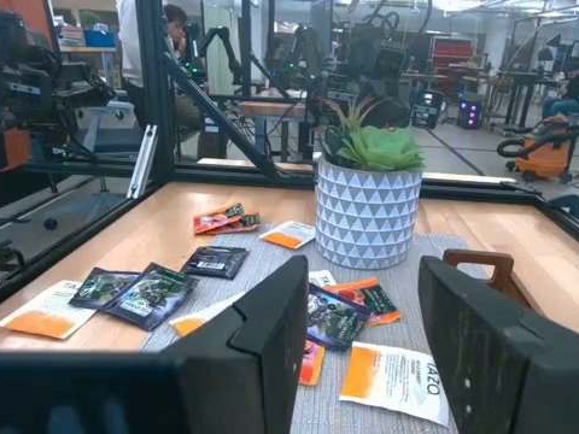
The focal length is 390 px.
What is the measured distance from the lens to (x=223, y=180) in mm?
754

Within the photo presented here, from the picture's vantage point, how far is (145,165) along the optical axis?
0.714 meters

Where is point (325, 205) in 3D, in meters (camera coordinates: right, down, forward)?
(0.041, -0.013, 0.444)

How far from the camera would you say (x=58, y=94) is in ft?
2.276

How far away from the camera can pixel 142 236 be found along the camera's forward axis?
1.770 feet

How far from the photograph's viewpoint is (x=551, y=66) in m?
3.827

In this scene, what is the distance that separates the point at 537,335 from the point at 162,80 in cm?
75.9

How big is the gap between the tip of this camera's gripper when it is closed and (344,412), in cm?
20.9

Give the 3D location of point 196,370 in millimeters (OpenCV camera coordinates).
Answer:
(-9, 15, 40)

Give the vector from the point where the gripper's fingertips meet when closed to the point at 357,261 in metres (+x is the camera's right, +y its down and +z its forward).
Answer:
(0.059, 0.032, 0.338)

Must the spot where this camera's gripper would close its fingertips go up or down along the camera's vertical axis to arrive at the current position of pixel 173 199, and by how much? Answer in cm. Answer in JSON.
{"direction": "up", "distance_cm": 4.8}

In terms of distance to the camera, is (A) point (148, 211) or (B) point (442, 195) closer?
(A) point (148, 211)

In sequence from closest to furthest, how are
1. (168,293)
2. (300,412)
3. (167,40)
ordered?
(300,412) → (168,293) → (167,40)

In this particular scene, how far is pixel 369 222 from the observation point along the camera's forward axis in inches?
16.74

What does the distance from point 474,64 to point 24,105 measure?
4396 mm

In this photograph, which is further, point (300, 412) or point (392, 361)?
point (392, 361)

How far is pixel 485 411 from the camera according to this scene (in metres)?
0.070

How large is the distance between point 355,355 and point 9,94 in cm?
61.5

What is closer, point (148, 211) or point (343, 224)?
point (343, 224)

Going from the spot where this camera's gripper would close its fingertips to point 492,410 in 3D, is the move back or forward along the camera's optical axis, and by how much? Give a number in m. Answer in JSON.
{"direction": "back", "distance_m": 0.041}

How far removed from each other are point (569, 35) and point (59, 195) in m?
4.750

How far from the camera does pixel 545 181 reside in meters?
3.472

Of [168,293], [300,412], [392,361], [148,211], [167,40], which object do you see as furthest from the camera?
[167,40]

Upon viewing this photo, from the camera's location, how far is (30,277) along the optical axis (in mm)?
441

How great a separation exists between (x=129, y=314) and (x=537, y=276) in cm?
45.8

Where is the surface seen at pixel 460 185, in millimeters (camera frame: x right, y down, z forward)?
(341, -64, 762)

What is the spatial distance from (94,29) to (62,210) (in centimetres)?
199.2
